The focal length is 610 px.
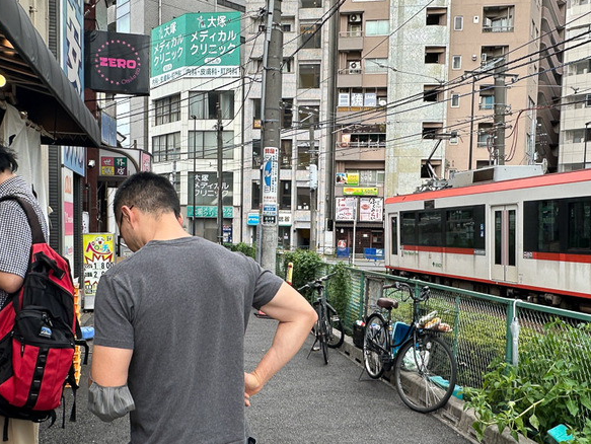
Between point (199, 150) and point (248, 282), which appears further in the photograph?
point (199, 150)

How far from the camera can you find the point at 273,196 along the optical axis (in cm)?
1260

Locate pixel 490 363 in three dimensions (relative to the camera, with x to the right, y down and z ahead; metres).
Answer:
(1.84, 1.34, 5.64)

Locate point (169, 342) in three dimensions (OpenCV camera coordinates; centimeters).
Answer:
(-41, 39, 198)

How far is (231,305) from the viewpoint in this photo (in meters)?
2.09

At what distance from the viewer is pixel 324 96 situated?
161ft

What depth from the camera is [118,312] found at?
1947 mm

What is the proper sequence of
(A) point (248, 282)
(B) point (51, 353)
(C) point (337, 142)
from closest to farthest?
(A) point (248, 282) → (B) point (51, 353) → (C) point (337, 142)

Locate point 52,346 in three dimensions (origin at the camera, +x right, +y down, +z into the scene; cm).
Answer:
(-107, 55, 271)

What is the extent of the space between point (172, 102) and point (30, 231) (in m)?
52.5

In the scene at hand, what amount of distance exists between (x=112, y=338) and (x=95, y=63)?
12.9 m

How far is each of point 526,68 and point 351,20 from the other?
1484 centimetres

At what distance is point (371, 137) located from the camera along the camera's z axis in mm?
48184

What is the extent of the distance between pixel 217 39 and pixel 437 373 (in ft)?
80.6

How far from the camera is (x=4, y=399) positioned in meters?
2.70

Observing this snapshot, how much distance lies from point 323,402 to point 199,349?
453 cm

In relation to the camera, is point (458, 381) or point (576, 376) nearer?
point (576, 376)

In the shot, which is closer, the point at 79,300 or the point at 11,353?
the point at 11,353

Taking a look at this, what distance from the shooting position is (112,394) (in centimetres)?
194

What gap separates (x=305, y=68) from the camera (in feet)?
163

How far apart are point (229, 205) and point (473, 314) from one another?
4645 centimetres

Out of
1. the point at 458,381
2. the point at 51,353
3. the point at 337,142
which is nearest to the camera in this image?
the point at 51,353

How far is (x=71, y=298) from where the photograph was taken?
2.94 metres
